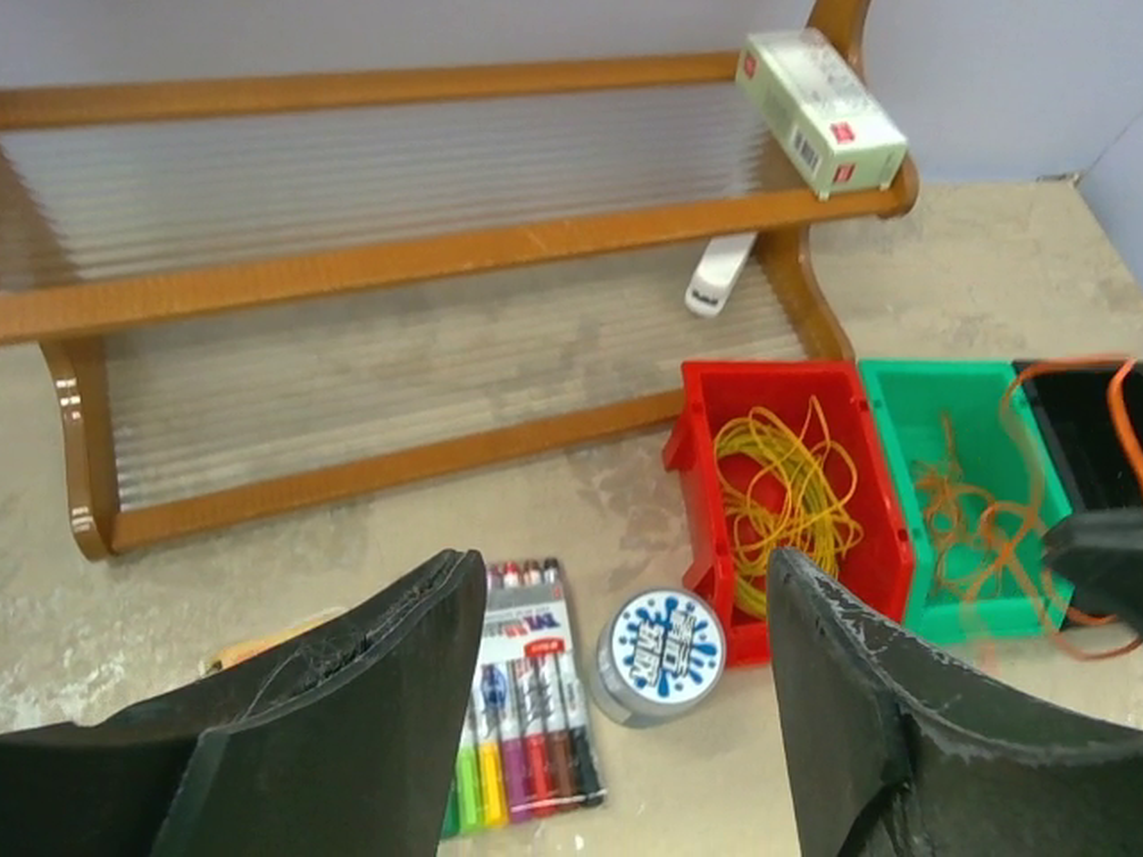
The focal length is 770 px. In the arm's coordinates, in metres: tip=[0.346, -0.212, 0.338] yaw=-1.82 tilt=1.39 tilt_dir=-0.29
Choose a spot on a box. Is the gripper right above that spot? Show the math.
Box: pixel (838, 134)
Spot straight below the gripper: (517, 785)
Offset right in the picture: about 0.135 m
Offset up in the picture: about 0.316 m
Picture right, in the arm's axes = (cos(yaw), sin(yaw)) = (cos(-1.82), sin(-1.82)) = (-0.247, -0.969)
Picture up, in the arm's axes = (-sin(yaw), cos(yaw)) = (0.969, -0.247)
Move = offset right * picture right + offset up * picture up = 0.135 * (-0.247, -0.969) + 0.316 * (0.969, -0.247) = (0.273, -0.209) m
New position = tip + move = (0.346, -0.212) + (0.273, -0.209) = (0.619, -0.421) m
Distance to move = sqrt(0.273^2 + (-0.209)^2) = 0.344 m
Lined up (within 0.02 m)? 0.344 >= 0.02, so no
